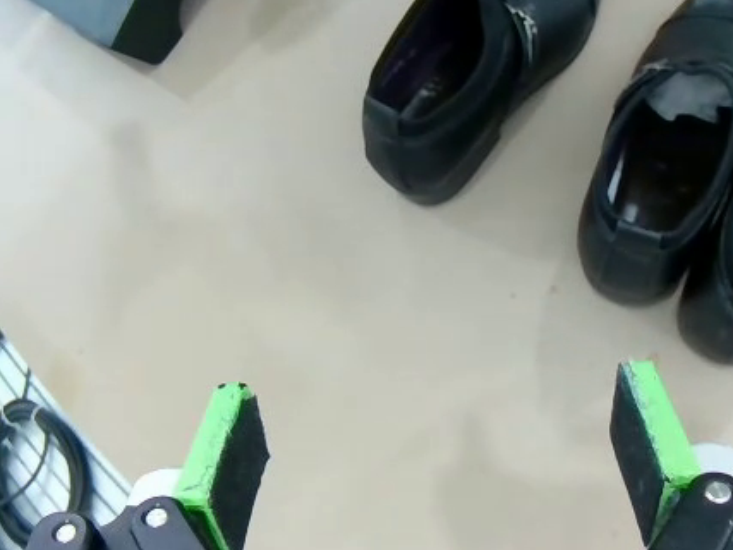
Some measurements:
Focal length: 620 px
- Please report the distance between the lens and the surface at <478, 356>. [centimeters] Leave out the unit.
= 38.8
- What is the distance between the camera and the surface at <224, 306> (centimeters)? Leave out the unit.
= 45.4
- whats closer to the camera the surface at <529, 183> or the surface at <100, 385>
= surface at <529, 183>
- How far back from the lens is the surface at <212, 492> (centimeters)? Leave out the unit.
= 10.4
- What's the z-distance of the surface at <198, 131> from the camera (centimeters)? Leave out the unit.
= 50.4
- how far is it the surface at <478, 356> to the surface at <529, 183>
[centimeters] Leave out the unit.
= 12.1
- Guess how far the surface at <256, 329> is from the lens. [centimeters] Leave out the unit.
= 44.1
